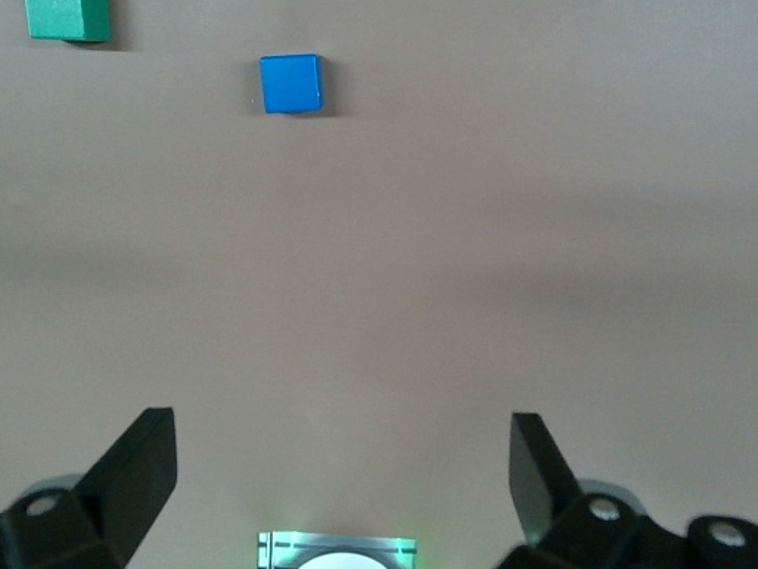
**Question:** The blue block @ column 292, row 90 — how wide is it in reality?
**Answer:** 0.052 m

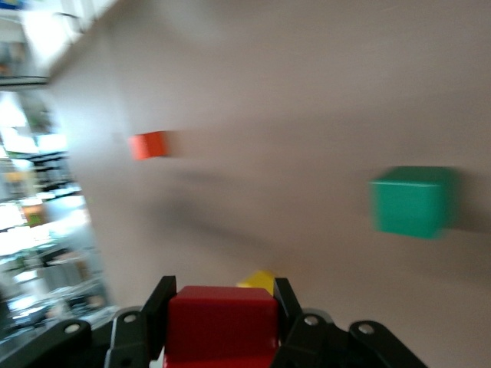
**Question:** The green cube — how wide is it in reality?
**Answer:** 0.075 m

